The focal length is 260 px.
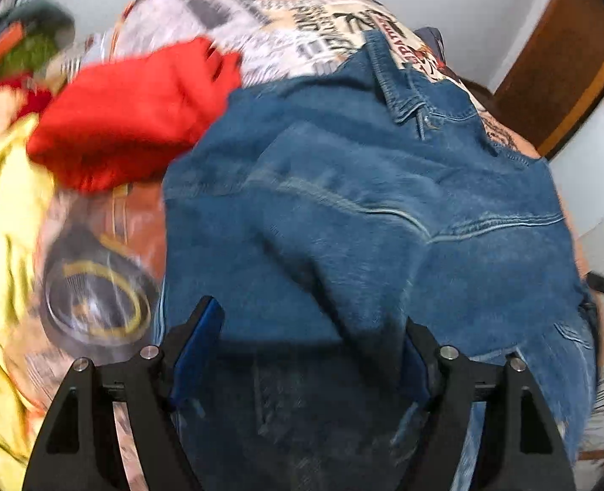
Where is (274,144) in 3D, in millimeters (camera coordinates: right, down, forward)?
(-18, -66, 162)

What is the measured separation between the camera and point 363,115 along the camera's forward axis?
0.706ft

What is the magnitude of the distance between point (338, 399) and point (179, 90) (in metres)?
0.267

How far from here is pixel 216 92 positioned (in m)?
0.200

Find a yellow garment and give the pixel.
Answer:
[1,235]

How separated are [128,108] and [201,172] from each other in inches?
4.37

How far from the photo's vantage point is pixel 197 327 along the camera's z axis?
86mm

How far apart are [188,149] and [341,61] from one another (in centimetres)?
19.6

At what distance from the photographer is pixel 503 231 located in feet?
0.542

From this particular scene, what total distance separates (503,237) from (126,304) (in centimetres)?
30.0

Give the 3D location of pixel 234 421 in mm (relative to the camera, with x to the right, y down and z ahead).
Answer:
(-31, 83, 99)

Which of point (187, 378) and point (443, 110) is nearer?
point (187, 378)

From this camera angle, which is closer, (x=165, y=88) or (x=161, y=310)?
(x=161, y=310)

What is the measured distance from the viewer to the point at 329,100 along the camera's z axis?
214 mm

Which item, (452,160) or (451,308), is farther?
(452,160)

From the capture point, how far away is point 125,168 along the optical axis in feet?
0.649

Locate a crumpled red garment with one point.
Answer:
(128,121)

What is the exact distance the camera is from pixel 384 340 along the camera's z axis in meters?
0.098

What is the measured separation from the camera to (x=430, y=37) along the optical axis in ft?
3.341
